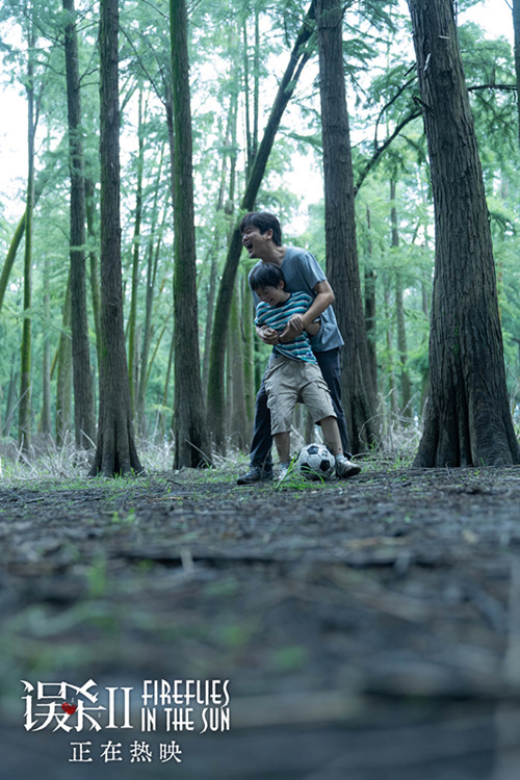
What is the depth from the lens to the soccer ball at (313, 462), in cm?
476.6
